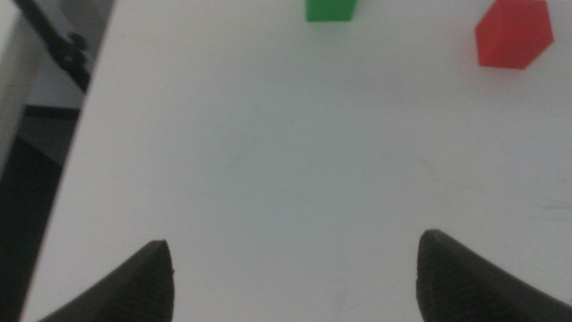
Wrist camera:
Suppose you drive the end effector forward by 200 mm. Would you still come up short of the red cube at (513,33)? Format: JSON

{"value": true}

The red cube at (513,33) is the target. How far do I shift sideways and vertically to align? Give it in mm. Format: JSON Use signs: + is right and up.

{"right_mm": 213, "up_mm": 40}

